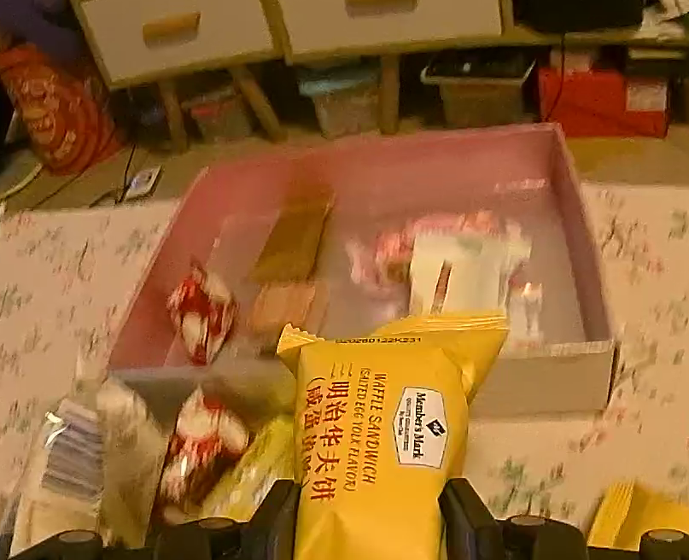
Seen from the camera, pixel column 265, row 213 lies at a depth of 47 cm.
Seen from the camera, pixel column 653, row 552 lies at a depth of 8 cm.
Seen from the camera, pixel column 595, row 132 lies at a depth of 104 cm.
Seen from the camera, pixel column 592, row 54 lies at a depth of 97 cm.
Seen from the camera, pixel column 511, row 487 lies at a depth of 26 cm.
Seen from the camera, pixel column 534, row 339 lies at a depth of 30 cm.
